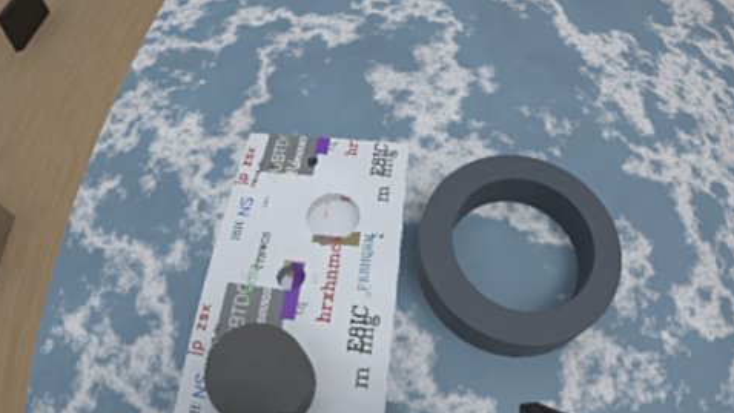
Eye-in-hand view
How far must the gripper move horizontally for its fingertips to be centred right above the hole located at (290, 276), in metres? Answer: 0.093 m
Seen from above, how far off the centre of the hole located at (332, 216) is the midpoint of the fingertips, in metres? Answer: 0.116 m
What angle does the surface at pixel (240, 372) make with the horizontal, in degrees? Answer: 0°
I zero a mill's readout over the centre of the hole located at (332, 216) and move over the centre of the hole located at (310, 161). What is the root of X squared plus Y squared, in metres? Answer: 0.040 m
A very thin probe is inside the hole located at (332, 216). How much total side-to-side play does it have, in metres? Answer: 0.029 m
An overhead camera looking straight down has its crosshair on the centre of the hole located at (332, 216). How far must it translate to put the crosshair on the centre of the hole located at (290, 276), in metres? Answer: 0.040 m
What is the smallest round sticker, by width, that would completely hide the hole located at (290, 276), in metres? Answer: 0.015 m
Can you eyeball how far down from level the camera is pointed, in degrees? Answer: 58°
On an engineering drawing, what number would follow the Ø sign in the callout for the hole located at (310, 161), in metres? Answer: 0.008 m
